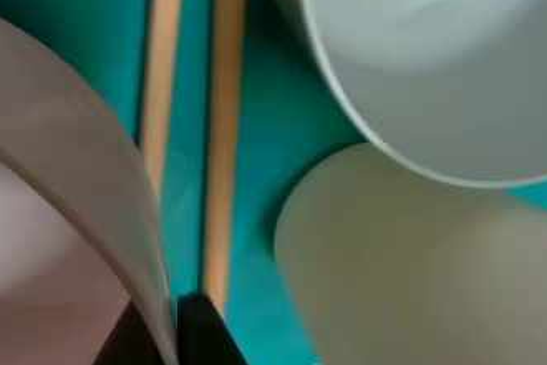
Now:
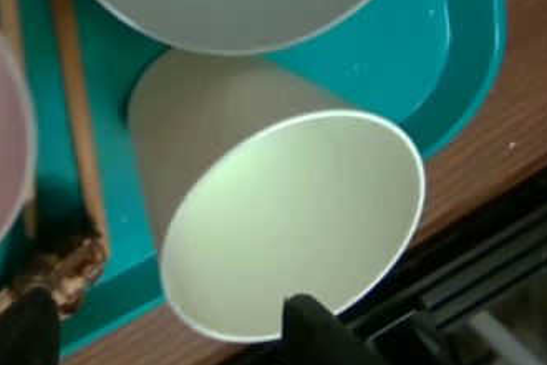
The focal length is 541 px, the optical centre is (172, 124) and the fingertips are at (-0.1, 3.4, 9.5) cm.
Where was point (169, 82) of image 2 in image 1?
[351, 197]
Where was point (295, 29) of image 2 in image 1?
out of view
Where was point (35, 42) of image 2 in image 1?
[182, 139]
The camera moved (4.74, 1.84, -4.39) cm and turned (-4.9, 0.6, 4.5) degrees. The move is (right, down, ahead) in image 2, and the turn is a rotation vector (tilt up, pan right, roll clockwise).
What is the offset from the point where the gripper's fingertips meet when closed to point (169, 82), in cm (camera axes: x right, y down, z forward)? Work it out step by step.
Match in image 1: (351, 197)
Lens distortion: small
With the camera's turn undone = (351, 197) rotated by (4.9, -0.6, -4.5) degrees = (347, 136)
Parallax in x = 347 - 169 = 178 px
Pixels from centre = 347 - 172 = 175 px
Depth = (focal length * move right - pixels from centre * move ahead) / parallax = (541 * 4.74 - 175 * (-4.39)) / 178 = (2564.34 - (-768.25)) / 178 = 3332.59 / 178 = 18.7 cm
Right of the camera = (x - centre x) * depth / focal length = (169 - 172) * 18.7 / 541 = -0.1 cm
Down from the camera = (y - centre y) * depth / focal length = (82 - 124) * 18.7 / 541 = -1.5 cm
From the fingertips = (right, down, depth) - fingertips = (-0.1, -1.5, 18.7) - (-0.1, 3.4, 9.5) = (0.0, -4.9, 9.2) cm
If I closed now, would that point be between the fingertips? no
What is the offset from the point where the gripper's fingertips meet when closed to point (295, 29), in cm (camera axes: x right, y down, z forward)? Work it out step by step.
Match in image 1: out of view, so can't triangulate
Depth by eye: about 16.0 cm
Right of the camera = (x - centre x) * depth / focal length = (295 - 172) * 16.0 / 541 = 3.6 cm
Down from the camera = (y - centre y) * depth / focal length = (29 - 124) * 16.0 / 541 = -2.8 cm
From the fingertips = (right, down, depth) - fingertips = (3.6, -2.8, 16.0) - (-0.1, 3.4, 9.5) = (3.7, -6.2, 6.5) cm
If I closed now, would that point be between the fingertips? no
